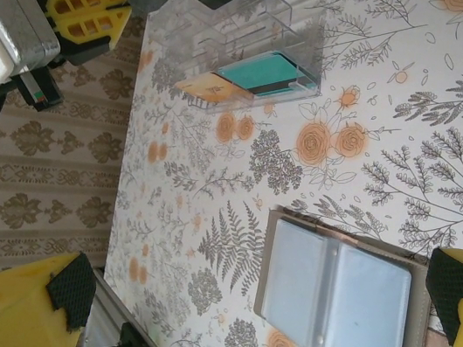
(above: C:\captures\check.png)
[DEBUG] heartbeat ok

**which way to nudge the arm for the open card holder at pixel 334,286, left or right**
The open card holder at pixel 334,286? right.

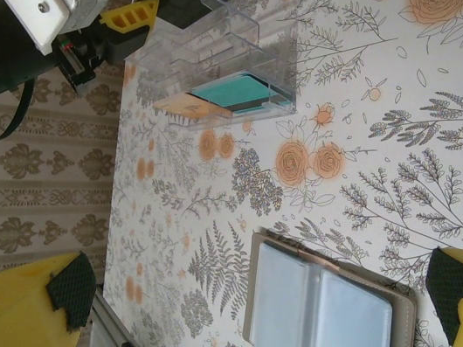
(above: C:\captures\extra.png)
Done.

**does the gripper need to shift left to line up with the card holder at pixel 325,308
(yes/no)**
no

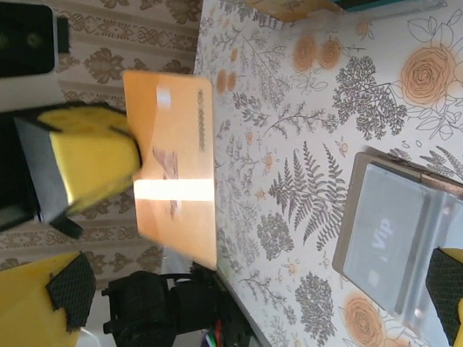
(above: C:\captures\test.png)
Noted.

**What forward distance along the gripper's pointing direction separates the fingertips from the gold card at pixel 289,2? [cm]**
It's 27.7cm.

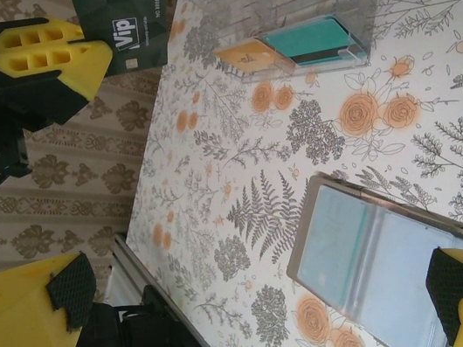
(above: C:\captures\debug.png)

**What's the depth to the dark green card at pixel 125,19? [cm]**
Close to 22.3cm.

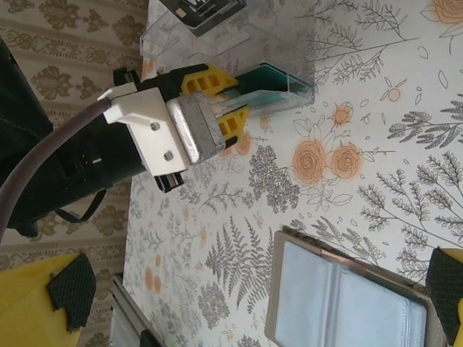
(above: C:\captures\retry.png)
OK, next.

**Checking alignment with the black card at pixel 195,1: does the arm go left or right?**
Going by the photo, left.

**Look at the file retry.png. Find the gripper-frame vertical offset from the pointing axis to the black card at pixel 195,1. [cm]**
Nudge it 5.3cm up.

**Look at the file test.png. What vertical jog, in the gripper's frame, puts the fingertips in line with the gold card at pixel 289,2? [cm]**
Around 5.1cm up, I think.

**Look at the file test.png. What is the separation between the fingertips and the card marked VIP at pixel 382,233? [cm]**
Approximately 18.0cm.

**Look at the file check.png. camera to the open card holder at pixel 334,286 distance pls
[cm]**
About 26.7cm from the camera.

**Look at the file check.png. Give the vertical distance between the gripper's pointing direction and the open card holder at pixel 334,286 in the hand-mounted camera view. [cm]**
Around 14.8cm down, I think.

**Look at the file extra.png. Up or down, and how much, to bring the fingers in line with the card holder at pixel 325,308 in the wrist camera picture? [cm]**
Moving 15.3cm down aligns it.

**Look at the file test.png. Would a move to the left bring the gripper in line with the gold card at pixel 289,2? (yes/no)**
no

